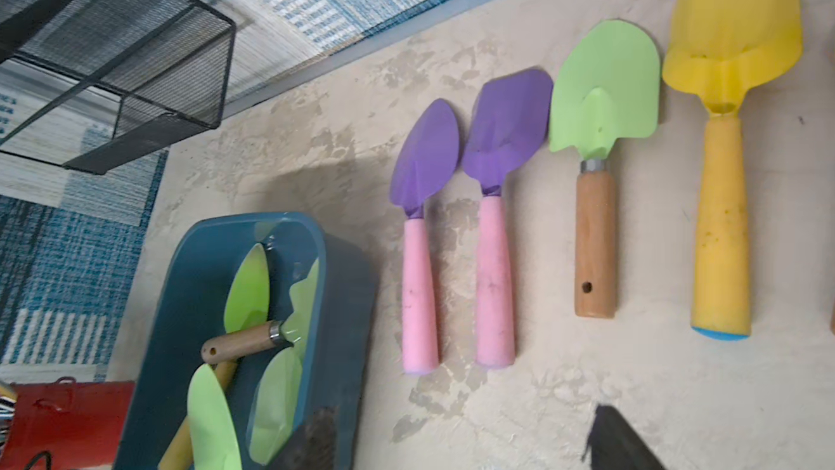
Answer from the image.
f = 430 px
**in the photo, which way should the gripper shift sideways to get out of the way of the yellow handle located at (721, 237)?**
Left.

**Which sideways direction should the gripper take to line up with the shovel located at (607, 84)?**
Right.

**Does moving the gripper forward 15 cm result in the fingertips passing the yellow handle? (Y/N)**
Y.

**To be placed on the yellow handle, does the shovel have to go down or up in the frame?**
Down.

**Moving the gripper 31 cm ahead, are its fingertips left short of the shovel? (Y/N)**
N.

